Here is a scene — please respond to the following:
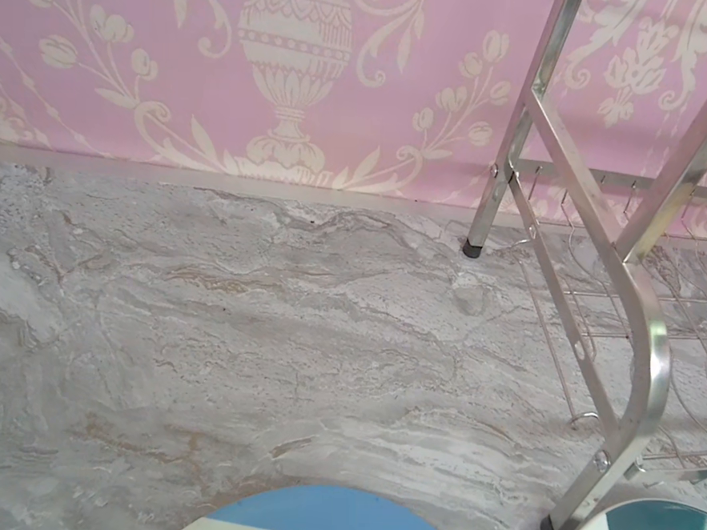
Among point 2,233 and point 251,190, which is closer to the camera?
point 2,233

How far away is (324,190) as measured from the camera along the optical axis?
1.665 feet

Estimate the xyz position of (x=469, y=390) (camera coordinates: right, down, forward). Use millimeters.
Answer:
(83, 82, 368)

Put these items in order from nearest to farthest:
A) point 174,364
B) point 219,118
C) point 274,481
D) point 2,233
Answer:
1. point 274,481
2. point 174,364
3. point 2,233
4. point 219,118

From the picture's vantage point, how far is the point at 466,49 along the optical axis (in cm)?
42.9

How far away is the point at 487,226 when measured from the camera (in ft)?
1.45

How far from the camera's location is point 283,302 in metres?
0.40

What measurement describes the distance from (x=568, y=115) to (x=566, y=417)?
257mm

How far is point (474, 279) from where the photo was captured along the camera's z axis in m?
0.45

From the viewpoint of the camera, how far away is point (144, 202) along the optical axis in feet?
1.44

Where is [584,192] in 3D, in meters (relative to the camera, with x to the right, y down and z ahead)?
(0.130, -0.038, 0.285)

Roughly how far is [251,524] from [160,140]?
1.022 feet

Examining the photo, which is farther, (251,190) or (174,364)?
(251,190)

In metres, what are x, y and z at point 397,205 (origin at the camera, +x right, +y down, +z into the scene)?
(0.045, -0.051, 0.503)

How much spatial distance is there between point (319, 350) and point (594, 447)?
202mm

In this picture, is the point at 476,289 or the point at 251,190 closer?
the point at 476,289

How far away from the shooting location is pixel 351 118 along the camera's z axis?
0.47 m

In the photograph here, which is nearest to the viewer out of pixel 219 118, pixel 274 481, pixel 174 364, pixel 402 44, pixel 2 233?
pixel 274 481

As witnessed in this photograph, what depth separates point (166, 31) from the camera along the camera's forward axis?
1.392ft

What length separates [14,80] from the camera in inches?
17.70

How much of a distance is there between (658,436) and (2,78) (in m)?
0.54

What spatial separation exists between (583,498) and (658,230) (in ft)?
0.46

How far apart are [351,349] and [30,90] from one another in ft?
0.99
